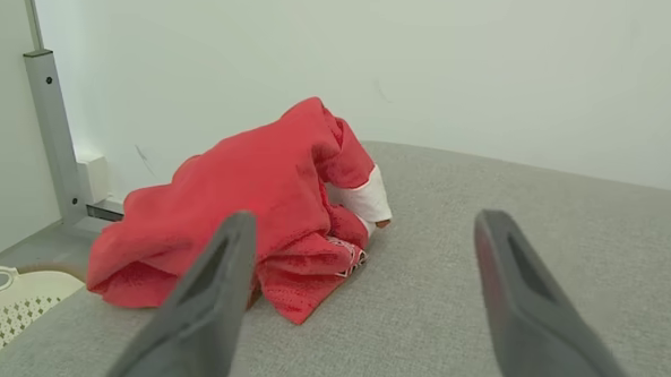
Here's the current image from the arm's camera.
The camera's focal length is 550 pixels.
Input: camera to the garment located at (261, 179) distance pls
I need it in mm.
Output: 320
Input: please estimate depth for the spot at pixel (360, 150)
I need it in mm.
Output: 375
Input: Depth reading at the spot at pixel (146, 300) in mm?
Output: 354
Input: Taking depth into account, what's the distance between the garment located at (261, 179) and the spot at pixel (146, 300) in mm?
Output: 116
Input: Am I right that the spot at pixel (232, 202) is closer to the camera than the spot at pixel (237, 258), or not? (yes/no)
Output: No
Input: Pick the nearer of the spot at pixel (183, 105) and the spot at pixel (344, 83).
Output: spot at pixel (344, 83)
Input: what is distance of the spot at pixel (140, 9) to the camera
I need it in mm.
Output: 927
